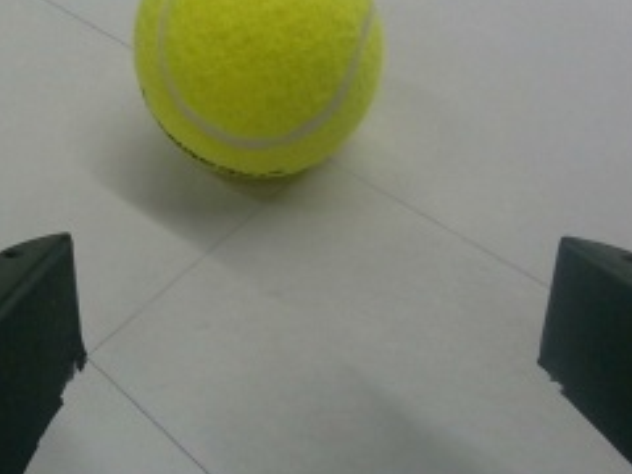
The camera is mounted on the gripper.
(1) distance from camera to the spot at pixel [53, 214] in cm?
Solution: 15.9
(2) How much farther from the viewer is the spot at pixel [464, 188] than the spot at pixel [275, 275] in cm?
Solution: 2.6
(3) Does the spot at pixel [438, 243] fall at a range of less than 11 centimetres from the camera?
Solution: nope
(4) Camera-to-spot at pixel [375, 185] range in cm?
Solution: 17.7
(5) I want to know how far the spot at pixel [146, 11] is from the camera. Answer in cm.
Solution: 14.1
(6) What is the depth value of the spot at pixel [256, 246] in cm?
Solution: 15.9
